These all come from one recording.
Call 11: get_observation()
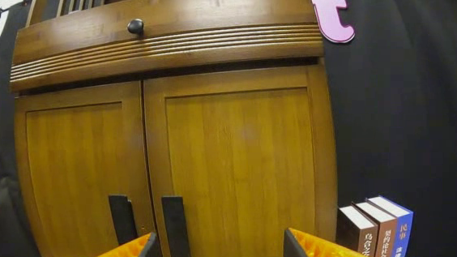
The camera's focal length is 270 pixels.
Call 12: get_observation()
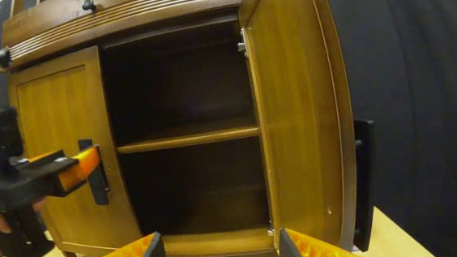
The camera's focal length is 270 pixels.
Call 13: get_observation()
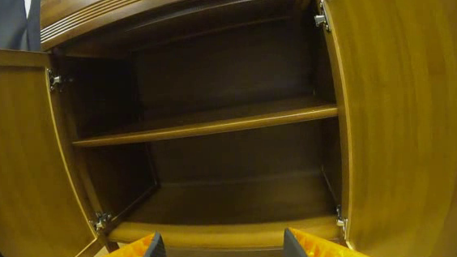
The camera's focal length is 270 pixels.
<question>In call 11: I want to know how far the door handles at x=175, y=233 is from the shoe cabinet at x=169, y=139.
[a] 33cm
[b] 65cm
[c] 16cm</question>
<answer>c</answer>
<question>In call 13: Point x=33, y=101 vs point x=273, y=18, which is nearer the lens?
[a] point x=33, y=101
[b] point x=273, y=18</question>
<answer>a</answer>
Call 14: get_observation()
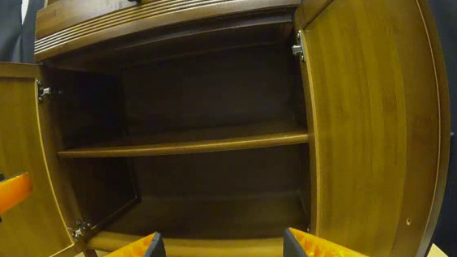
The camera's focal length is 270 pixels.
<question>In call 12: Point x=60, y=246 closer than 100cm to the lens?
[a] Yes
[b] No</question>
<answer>a</answer>
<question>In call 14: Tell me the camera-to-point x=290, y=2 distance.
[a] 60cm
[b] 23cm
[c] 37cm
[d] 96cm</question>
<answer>c</answer>
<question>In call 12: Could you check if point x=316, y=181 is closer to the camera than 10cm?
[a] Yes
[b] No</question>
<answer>b</answer>
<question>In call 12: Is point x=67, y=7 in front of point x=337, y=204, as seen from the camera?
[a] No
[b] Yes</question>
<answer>a</answer>
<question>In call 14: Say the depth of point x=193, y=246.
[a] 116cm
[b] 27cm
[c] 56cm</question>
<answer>c</answer>
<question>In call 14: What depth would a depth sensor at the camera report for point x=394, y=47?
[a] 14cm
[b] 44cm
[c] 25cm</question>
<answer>a</answer>
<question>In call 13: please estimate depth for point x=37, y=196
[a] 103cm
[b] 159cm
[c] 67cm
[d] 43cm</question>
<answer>d</answer>
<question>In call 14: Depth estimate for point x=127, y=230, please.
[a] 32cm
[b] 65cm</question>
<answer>b</answer>
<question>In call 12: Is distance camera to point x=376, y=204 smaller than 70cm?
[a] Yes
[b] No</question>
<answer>b</answer>
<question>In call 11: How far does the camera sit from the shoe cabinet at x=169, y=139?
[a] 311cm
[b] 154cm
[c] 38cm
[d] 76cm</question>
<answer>c</answer>
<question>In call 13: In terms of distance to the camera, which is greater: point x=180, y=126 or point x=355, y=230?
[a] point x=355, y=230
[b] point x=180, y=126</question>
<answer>b</answer>
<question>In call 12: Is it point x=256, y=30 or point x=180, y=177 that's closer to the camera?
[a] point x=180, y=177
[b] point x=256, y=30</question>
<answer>b</answer>
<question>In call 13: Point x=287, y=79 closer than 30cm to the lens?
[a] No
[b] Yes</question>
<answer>a</answer>
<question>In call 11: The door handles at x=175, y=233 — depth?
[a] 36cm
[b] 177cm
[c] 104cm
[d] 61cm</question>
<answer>a</answer>
